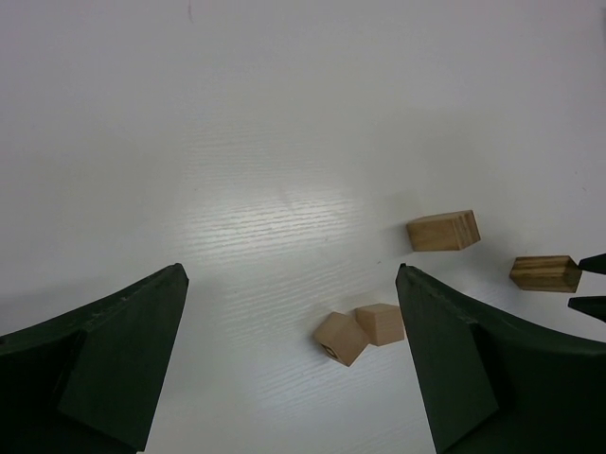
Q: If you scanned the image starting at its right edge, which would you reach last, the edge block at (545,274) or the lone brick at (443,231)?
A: The lone brick
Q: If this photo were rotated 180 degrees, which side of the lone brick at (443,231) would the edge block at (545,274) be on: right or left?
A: Left
